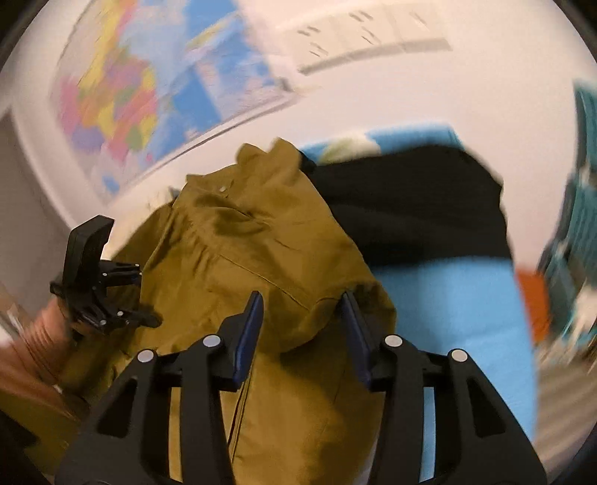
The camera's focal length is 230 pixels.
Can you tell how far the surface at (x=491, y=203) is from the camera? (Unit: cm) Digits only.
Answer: 15.4
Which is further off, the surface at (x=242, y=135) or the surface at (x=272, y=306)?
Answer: surface at (x=242, y=135)
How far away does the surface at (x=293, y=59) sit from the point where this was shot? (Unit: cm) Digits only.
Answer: 28.0
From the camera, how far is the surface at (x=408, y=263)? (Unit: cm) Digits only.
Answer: 16.7
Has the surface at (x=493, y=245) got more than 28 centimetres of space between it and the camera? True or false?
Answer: false
